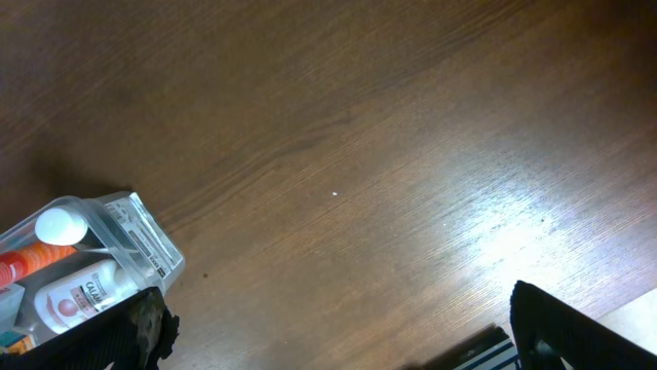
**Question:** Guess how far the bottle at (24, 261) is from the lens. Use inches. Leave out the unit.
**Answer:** 12

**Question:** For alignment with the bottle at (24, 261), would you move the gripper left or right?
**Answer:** left

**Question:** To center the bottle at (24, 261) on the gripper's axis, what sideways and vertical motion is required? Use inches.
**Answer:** left 11 / down 5

